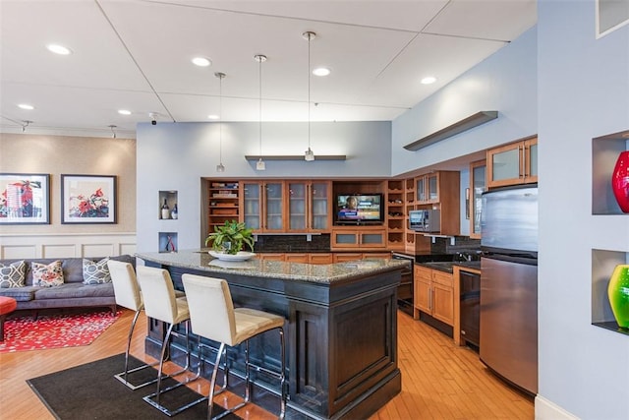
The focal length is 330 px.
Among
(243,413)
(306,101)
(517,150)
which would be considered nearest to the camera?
(243,413)

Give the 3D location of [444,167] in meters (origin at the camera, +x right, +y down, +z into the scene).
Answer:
(1.76, -0.57, 4.48)

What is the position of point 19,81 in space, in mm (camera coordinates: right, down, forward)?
(-3453, -1505, 3865)

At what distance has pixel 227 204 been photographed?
5965mm

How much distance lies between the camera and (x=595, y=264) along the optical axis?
6.57 feet

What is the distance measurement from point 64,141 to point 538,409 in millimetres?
7674

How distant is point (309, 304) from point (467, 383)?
1813mm

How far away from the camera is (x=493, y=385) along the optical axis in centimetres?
294

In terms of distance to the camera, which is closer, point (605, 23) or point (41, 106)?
point (605, 23)

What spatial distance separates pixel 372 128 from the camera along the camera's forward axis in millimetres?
5473

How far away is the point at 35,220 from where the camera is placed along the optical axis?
5.96 metres

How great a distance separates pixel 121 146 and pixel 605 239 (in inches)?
276

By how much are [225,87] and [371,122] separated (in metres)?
2.48

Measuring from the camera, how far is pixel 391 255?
18.2 ft

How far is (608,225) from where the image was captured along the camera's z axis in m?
1.89

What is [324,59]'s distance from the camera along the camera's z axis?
3.35 m

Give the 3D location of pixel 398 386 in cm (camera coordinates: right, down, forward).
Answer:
(71, 149, 281)

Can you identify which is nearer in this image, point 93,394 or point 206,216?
point 93,394

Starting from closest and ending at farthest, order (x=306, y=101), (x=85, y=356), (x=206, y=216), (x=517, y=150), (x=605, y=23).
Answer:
(x=605, y=23)
(x=517, y=150)
(x=85, y=356)
(x=306, y=101)
(x=206, y=216)

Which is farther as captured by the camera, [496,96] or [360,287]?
[496,96]

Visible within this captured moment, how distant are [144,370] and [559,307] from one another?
3.58 m

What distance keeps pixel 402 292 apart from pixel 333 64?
343 cm

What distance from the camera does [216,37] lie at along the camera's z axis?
2.93 metres
